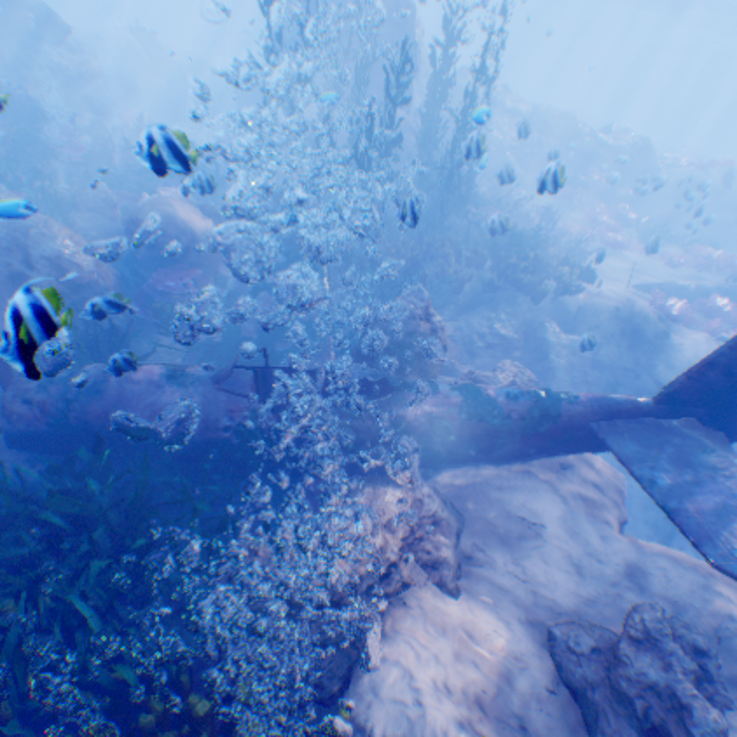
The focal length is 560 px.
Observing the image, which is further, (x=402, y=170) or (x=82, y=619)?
(x=402, y=170)

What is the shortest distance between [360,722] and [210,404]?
415 cm

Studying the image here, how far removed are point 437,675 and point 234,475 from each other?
4.00 meters

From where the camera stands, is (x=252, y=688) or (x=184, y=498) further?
(x=184, y=498)

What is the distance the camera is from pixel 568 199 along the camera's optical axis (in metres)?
26.5

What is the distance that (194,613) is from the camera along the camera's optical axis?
19.6 feet

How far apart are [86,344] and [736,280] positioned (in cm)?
1960

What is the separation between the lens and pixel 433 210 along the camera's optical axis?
19204 millimetres

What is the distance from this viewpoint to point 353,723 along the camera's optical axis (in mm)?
4985

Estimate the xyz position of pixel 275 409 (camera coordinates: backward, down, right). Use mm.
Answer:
(-7364, 544, -1223)

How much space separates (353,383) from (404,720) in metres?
4.18

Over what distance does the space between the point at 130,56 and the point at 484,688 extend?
1740 inches

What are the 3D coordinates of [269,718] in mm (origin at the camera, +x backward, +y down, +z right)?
(-5358, 3352, -940)

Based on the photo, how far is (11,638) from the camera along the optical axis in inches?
192

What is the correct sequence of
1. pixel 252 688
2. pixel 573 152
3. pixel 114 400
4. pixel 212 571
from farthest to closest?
pixel 573 152, pixel 114 400, pixel 212 571, pixel 252 688

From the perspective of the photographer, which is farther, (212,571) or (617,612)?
(617,612)

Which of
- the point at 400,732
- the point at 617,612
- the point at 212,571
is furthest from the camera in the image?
the point at 617,612

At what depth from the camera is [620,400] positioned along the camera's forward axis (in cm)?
729

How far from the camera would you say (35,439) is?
7794 mm

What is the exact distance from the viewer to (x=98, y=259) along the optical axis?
1125cm

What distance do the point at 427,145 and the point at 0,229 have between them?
14.1 m

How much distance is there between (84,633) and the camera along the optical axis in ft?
17.5

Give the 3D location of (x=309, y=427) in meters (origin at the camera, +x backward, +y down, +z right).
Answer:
(-7.35, 0.77, -0.76)
